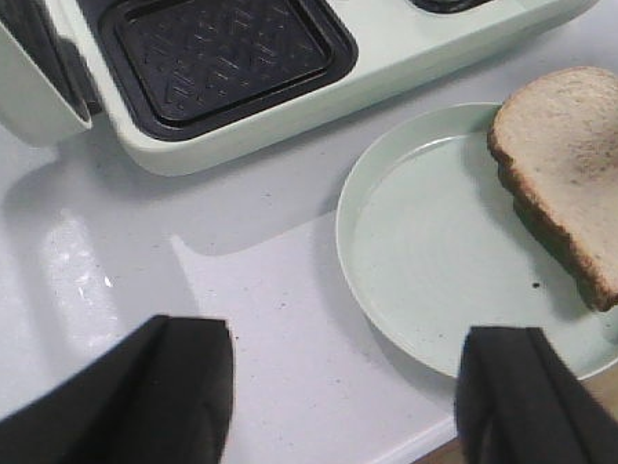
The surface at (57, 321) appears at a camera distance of 38.4 cm.
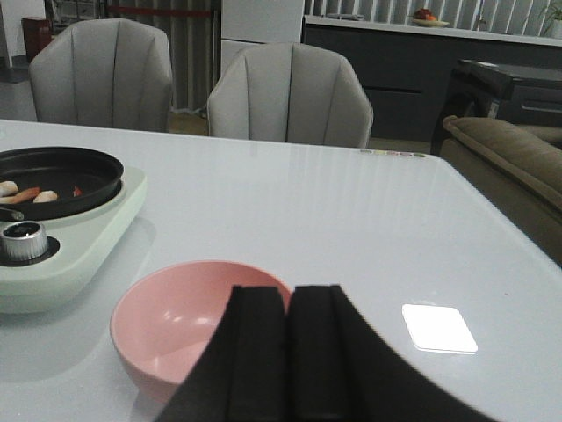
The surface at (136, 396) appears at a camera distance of 31.4 cm.
